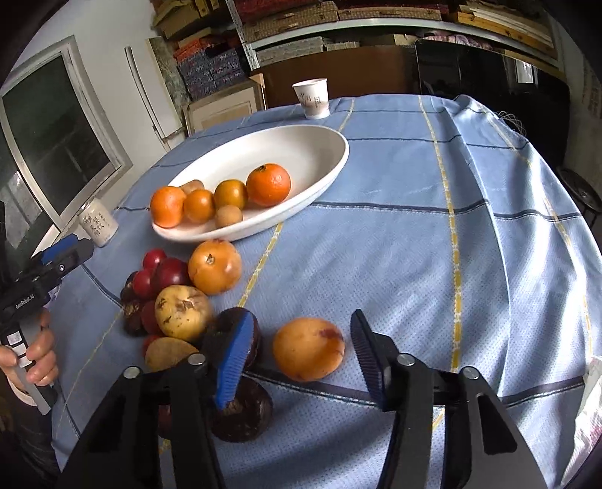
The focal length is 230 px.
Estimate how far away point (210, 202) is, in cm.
22.7
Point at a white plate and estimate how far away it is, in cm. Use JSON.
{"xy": [301, 151], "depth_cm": 30.9}
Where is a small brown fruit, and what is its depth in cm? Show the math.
Position in the image: (228, 215)
Opposite edges: (214, 218), (242, 212)
Size in pixels = √((242 - 214)² + (218 - 212)²) = 29 px
Physical size ≈ 2.7 cm
Distance = focal length · physical size / size in pixels = 230 · 2.7 / 29 = 21.4 cm
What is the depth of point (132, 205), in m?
0.407
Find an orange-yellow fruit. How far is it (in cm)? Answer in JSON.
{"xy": [307, 354], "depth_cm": 11.4}
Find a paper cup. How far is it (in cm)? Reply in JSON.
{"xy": [312, 99], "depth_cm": 39.4}
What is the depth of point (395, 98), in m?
0.414
